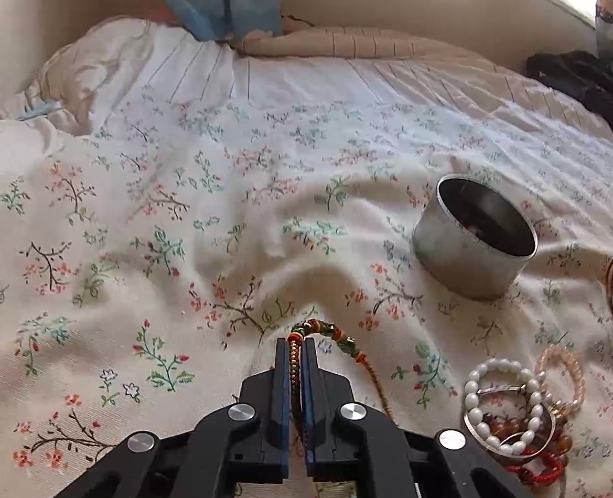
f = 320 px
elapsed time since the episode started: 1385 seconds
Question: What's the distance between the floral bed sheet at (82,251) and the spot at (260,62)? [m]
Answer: Just about 0.658m.

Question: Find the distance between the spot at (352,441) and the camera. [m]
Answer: I'd say 0.068m.

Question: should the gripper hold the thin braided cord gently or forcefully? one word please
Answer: gently

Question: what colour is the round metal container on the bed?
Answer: silver grey

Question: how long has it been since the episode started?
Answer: it's been 1385 seconds since the episode started.

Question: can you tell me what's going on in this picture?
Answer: a black gripper is holding a colourful beaded cord over a floral bed sheet, with a metal cup and a pile of bracelets off to the right.

